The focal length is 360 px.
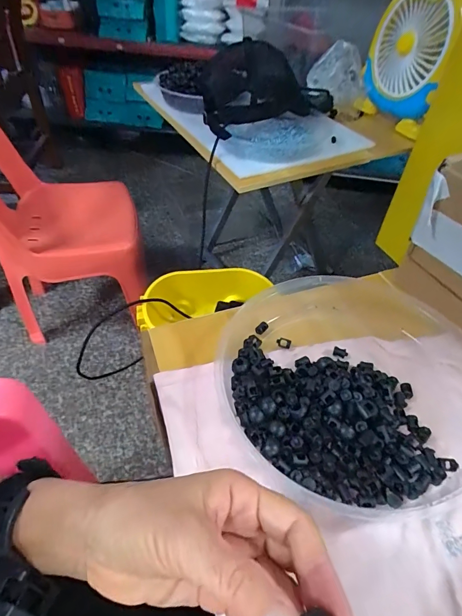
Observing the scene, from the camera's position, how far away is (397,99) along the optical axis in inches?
31.26

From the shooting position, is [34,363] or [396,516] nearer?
[396,516]

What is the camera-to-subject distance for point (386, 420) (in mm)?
302

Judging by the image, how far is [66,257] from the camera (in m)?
0.793

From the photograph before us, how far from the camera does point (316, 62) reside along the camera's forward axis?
84.3cm

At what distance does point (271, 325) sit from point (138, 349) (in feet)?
2.282

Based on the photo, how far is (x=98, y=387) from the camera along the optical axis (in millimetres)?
930

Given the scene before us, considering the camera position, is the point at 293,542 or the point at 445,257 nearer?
the point at 293,542

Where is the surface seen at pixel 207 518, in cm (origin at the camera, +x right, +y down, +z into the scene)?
(-1.2, 10.5, 18.0)

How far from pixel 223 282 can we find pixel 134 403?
419mm

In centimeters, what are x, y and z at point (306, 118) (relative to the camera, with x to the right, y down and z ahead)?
(15.7, -39.5, 75.3)

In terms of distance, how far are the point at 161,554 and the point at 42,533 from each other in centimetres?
7.9

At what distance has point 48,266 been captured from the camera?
796 mm

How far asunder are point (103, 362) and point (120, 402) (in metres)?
0.127

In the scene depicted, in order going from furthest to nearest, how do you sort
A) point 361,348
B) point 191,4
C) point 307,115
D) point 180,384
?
point 191,4, point 307,115, point 361,348, point 180,384

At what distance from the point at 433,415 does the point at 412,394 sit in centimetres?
2.3

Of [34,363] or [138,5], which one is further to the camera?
[138,5]

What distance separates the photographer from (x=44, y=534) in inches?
7.73

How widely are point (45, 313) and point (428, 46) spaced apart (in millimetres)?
1142

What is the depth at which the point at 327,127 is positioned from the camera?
2.373 feet

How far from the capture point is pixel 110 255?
80.8cm

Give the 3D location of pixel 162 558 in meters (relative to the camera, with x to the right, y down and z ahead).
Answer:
(-0.031, 0.113, 0.163)

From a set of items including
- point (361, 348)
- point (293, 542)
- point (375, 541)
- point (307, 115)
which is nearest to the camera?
point (293, 542)
